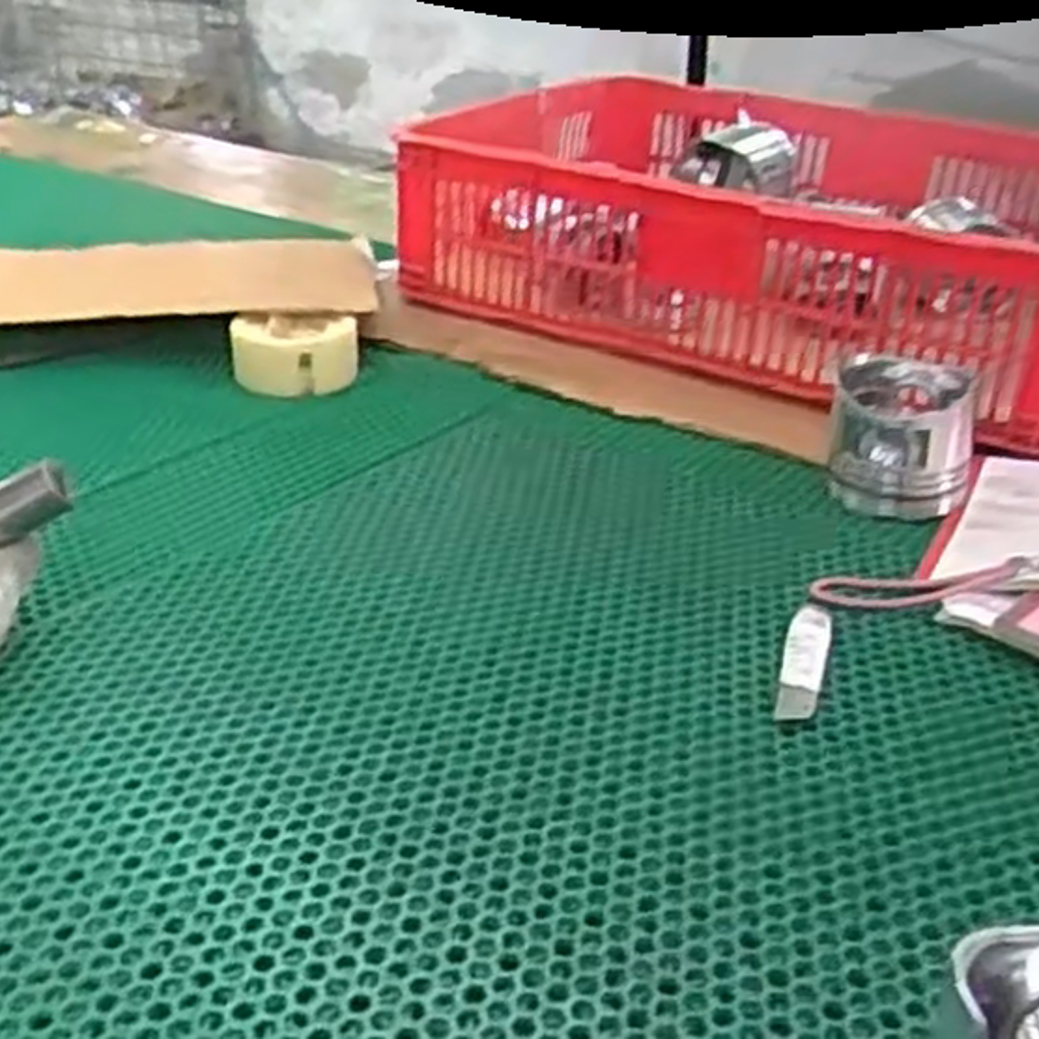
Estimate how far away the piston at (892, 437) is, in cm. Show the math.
Edge pixels: (903, 356), (904, 521)
Actual span: about 10.9 cm
Span in the image = sqrt((904 - 903)^2 + (521 - 356)^2) = 165 px
Focal length: about 1320 px
Distance from the camera = focal length * actual span / span in the image = 1320 * 10.9 / 165 = 87.2 cm
